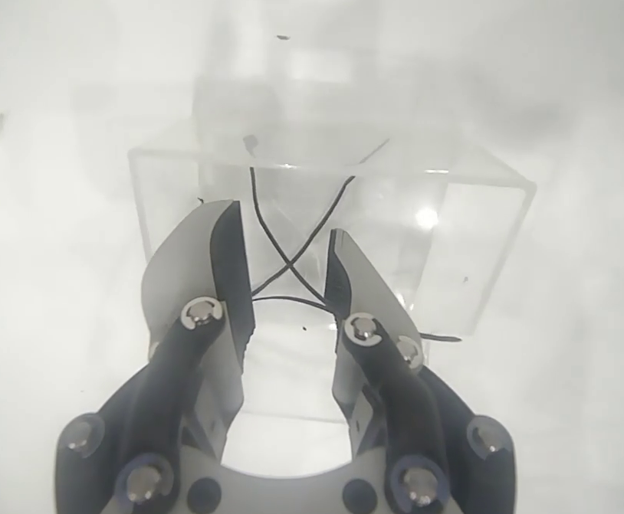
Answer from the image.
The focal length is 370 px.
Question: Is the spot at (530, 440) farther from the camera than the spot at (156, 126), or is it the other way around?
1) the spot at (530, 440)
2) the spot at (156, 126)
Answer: 1)

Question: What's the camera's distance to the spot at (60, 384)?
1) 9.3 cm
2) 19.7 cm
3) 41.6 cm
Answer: 2)

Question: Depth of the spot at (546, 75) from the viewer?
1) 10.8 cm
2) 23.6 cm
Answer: 1)

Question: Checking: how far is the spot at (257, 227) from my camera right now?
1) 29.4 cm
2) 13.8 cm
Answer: 2)

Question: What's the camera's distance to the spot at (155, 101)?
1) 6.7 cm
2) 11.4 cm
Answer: 2)

